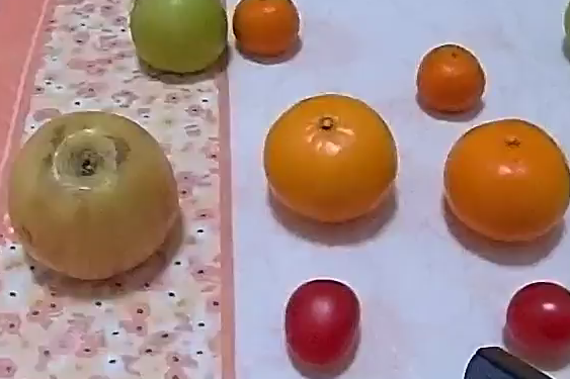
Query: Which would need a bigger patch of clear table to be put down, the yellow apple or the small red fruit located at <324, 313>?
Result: The yellow apple
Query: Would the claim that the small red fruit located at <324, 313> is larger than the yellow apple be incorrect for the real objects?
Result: Yes
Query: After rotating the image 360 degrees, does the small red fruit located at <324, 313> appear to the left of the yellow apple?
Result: No
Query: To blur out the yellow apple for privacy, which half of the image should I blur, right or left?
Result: Left
